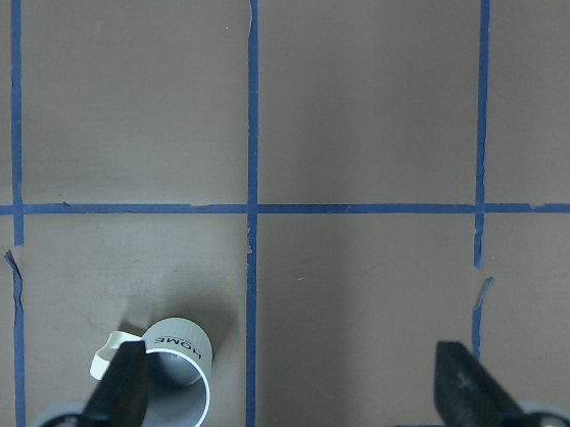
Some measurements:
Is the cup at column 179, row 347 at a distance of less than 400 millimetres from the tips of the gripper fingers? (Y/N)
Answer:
Y.
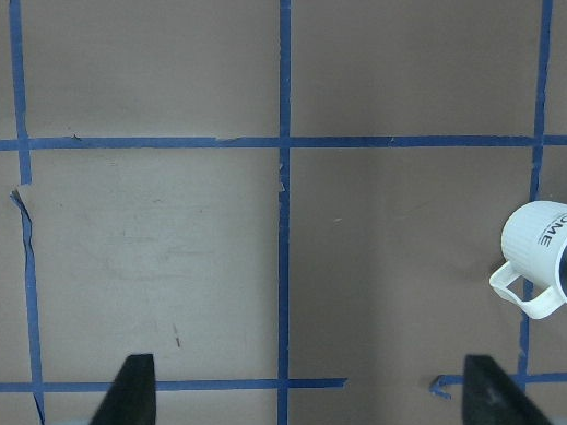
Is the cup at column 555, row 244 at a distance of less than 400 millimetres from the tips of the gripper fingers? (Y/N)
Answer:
Y.
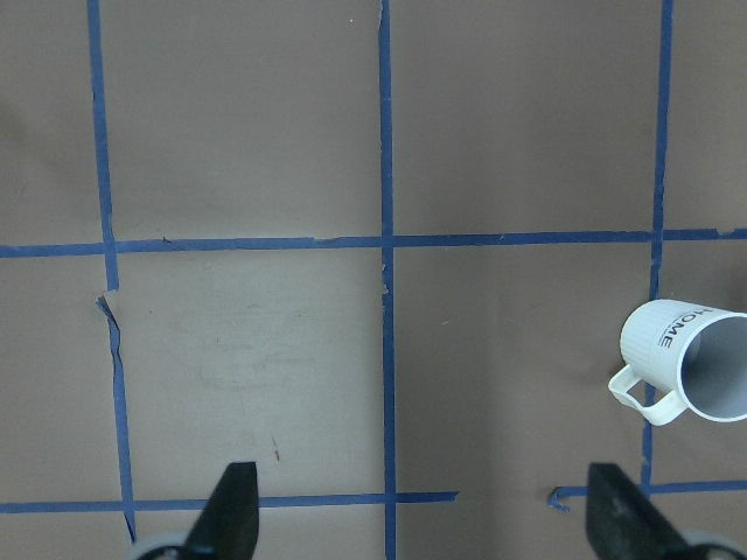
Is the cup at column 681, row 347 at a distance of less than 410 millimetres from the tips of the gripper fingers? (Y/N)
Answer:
Y.
